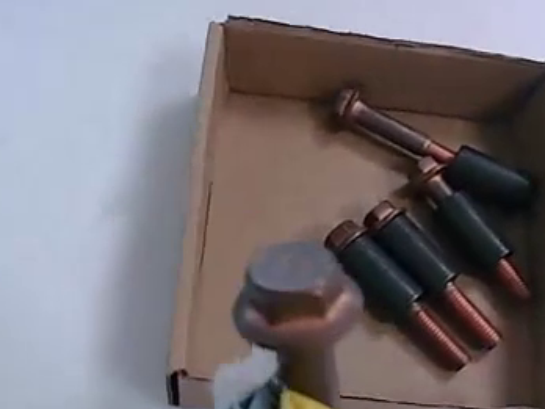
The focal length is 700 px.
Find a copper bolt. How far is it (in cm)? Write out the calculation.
Pixel: (351, 110)
Edge pixels: (335, 97), (426, 156)
Size in the image = √((426 - 335)² + (156 - 97)²) = 108 px
True size ≈ 4.9 cm
Depth = focal length × true size / size in the image = 700 × 4.9 / 108 = 31.8 cm
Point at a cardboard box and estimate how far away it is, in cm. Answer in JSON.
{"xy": [277, 176], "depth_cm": 30.7}
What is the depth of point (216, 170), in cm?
30.6
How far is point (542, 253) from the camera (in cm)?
30.0
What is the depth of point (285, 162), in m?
0.311
